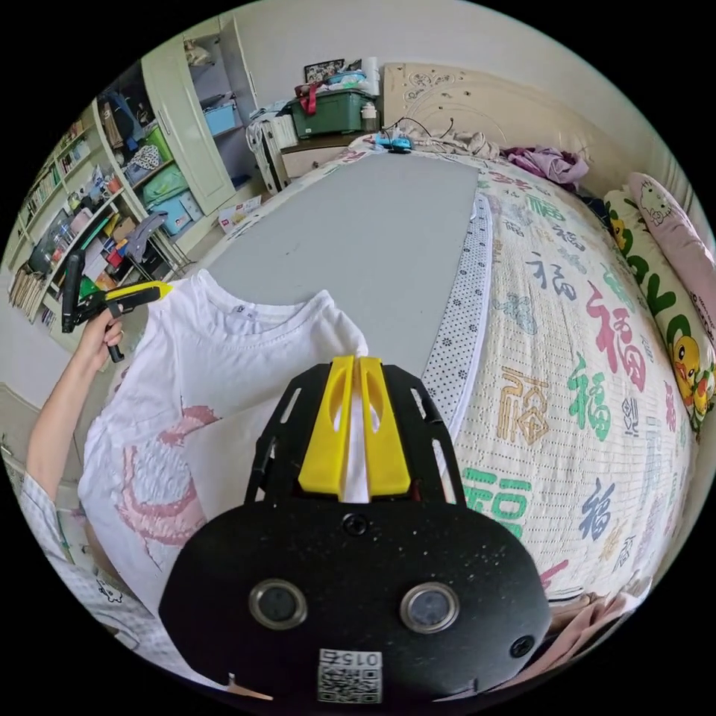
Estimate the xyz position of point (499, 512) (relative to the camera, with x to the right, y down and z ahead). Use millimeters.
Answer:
(134, 137, 139)

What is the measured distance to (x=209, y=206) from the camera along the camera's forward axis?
1273 millimetres

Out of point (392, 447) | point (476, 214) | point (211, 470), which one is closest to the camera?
point (392, 447)

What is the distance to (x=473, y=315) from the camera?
22.3 centimetres

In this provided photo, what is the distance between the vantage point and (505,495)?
0.14m

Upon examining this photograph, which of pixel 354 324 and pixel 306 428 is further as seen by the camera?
pixel 354 324

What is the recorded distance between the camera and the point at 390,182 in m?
0.42

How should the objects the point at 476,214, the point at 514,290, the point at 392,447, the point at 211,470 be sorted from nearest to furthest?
the point at 392,447
the point at 211,470
the point at 514,290
the point at 476,214

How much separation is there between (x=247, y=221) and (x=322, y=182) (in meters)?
0.24

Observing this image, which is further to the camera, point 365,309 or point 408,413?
point 365,309

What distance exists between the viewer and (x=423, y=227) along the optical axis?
12.09 inches

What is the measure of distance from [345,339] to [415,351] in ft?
0.24

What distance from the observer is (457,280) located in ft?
0.82

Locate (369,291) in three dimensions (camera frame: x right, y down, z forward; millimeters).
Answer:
(18, -89, 250)

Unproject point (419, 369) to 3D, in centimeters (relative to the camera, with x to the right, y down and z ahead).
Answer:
(6.4, 0.5, 20.2)

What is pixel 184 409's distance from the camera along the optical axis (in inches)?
8.18

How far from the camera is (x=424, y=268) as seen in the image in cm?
26.1

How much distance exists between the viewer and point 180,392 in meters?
0.22

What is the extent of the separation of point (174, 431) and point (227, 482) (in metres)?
0.10

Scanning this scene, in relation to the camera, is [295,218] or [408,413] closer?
[408,413]

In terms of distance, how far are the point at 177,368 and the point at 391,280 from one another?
1.039ft

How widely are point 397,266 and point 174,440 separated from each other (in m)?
0.37

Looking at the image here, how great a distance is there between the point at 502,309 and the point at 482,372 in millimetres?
101
